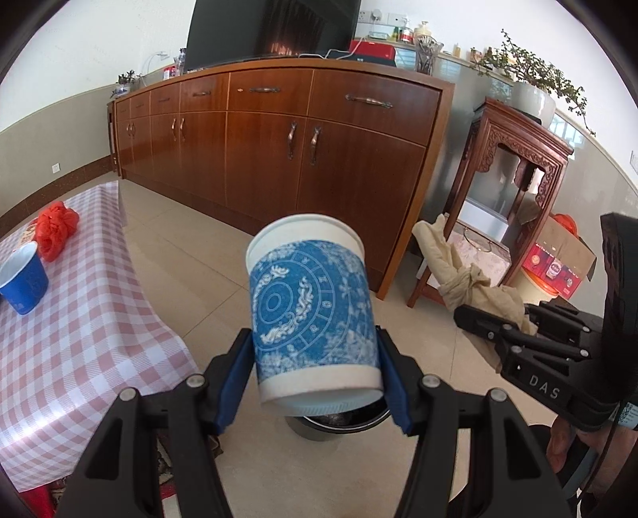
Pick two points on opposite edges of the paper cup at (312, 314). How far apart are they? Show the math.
Actual size ≈ 5.4 cm
Opposite edges: (252, 322), (371, 307)
Size in the image = sqrt((371 - 252)^2 + (322 - 307)^2) = 120 px
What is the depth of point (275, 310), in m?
0.099
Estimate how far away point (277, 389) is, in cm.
8.3
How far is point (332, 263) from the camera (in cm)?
10.7
